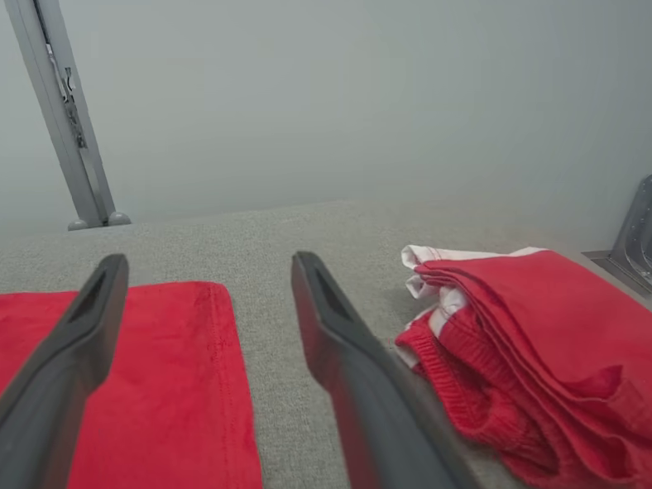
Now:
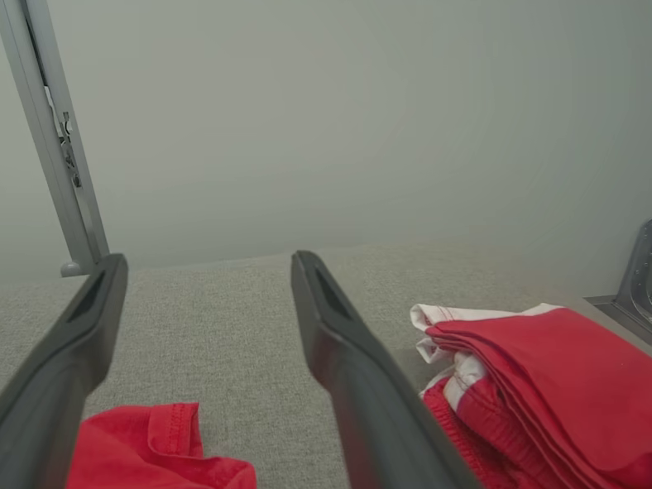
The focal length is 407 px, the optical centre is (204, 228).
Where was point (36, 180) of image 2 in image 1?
[41, 139]
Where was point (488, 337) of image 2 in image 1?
[472, 273]
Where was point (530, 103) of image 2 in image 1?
[535, 57]
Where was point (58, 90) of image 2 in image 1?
[60, 47]
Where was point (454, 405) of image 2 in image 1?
[437, 333]
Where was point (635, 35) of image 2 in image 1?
out of view
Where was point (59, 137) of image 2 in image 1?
[62, 96]
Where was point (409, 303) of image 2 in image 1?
[402, 246]
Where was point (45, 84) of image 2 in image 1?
[47, 42]
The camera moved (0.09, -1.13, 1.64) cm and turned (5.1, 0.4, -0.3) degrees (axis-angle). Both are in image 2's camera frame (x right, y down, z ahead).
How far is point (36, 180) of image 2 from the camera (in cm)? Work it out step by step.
Match in image 1: (41, 139)
Lens distortion: small
Without the rotation = (41, 139) rotated by (-5.1, -0.4, 0.3) degrees = (41, 175)
Parallax in x = 41 − 36 = 5 px, too small to triangulate
Depth ≈ 68.3 cm
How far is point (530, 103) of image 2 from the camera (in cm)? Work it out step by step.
Match in image 1: (535, 57)
Lens distortion: too large to triangulate
Depth ≈ 60.4 cm
